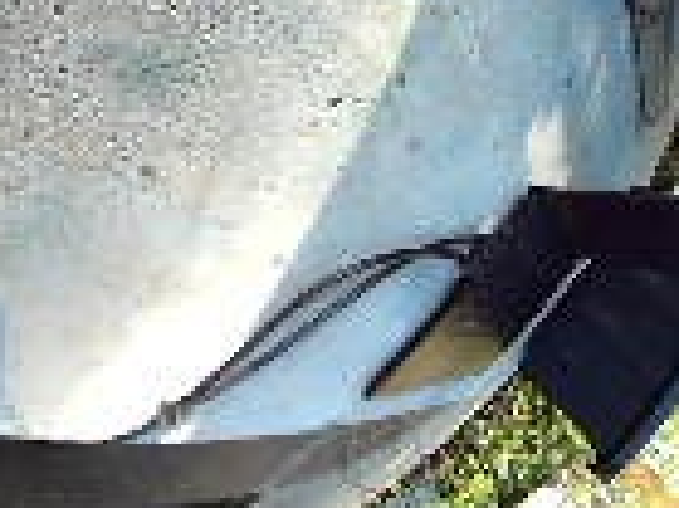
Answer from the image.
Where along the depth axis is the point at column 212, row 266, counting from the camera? 16.6 cm
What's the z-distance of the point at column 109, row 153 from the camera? 10.8 cm
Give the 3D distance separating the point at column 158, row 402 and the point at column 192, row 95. 19.0 cm
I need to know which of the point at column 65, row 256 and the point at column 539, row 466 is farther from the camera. The point at column 539, row 466
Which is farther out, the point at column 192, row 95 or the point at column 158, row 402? The point at column 158, row 402
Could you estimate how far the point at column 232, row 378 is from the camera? 21.6 cm
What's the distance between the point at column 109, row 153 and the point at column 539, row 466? 454.8 cm
